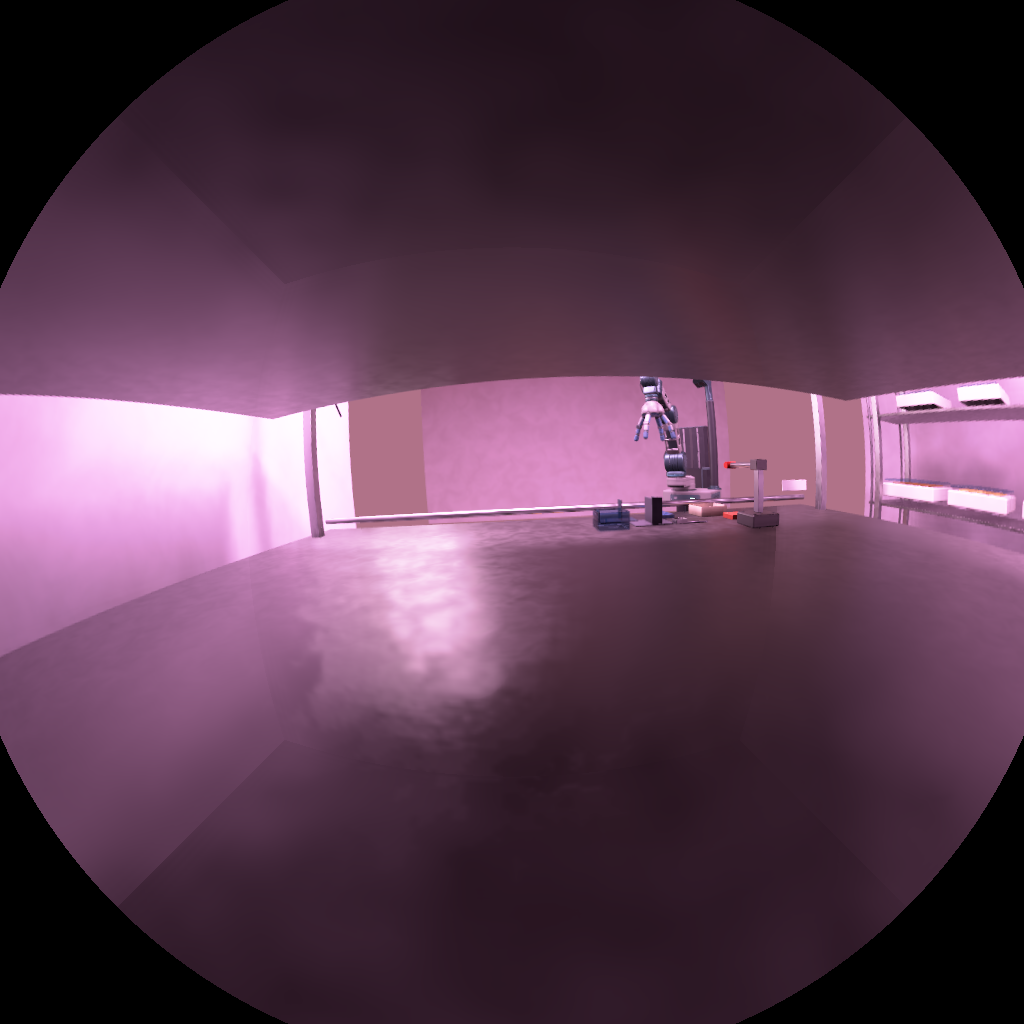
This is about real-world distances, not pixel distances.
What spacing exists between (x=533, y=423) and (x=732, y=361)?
561.2 centimetres

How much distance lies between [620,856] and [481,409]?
6.584 meters

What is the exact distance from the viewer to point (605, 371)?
1020mm

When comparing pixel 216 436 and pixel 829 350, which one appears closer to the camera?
pixel 829 350

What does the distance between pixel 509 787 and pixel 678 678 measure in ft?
0.734

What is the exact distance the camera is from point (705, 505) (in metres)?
1.426

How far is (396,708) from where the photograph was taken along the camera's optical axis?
30.1 centimetres

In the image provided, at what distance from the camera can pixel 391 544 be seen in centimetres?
117.2

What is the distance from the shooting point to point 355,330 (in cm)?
56.7

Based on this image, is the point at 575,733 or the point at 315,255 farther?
the point at 315,255

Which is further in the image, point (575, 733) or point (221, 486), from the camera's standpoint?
point (221, 486)

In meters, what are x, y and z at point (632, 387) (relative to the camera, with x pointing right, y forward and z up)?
(2.381, 6.058, 2.460)

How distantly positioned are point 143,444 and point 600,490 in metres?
6.459

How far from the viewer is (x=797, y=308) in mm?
408

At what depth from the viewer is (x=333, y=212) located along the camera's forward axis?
0.761 feet

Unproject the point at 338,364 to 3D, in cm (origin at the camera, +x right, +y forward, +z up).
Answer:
(-45.1, 73.9, 38.4)

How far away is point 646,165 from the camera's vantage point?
0.190 meters

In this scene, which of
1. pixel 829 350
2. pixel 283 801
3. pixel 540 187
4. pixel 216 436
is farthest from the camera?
pixel 216 436

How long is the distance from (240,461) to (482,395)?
5441 millimetres

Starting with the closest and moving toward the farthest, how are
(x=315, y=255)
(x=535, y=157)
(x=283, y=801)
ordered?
(x=283, y=801) → (x=535, y=157) → (x=315, y=255)

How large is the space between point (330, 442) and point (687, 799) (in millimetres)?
2512

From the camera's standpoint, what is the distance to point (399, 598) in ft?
2.078

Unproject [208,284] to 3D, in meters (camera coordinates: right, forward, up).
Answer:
(-0.433, 0.258, 0.325)
